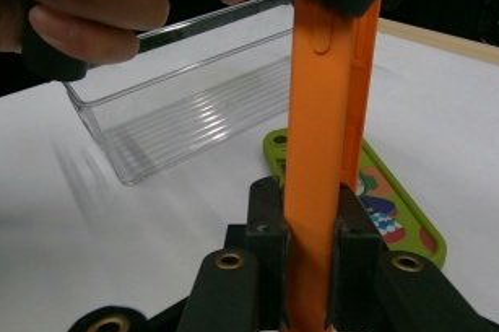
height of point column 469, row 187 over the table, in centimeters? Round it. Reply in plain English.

Relative to the table, the height of point column 469, row 187 is 0 cm.

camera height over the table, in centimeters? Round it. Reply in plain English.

The camera is 18 cm above the table.

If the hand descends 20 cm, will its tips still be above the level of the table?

No

